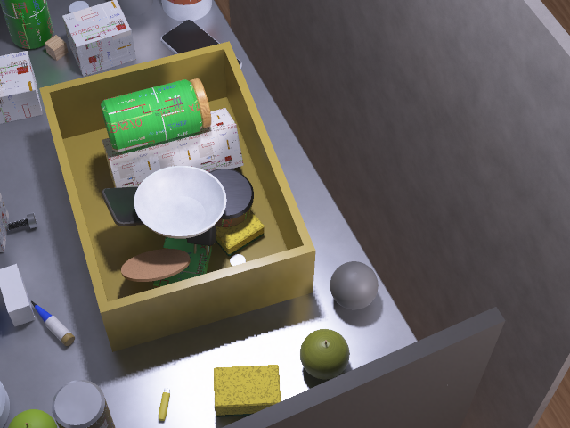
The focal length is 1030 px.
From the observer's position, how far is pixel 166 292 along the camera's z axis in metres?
1.372

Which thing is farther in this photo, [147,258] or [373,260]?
[373,260]

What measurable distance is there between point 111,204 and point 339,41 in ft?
2.505

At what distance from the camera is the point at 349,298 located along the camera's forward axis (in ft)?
4.749

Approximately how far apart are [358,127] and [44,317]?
0.899m

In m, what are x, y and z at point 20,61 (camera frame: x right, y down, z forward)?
(-0.426, -0.244, 1.659)

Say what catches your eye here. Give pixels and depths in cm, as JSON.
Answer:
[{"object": "marker", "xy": [55, 326], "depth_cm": 145.5}, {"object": "bowl", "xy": [180, 201], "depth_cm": 150.4}]

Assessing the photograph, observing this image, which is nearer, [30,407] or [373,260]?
[30,407]

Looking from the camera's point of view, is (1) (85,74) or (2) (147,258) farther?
(1) (85,74)

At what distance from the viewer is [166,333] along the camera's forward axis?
4.801 ft

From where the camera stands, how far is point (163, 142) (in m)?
1.538

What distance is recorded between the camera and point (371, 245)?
234.6 cm

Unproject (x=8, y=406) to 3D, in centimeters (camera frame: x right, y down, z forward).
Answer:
(-37.4, 26.0, 139.7)

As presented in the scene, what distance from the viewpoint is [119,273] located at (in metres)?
1.520

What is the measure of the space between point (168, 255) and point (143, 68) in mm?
302

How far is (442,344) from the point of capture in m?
1.167

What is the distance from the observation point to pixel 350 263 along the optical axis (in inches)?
57.70

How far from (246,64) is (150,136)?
1.012 ft
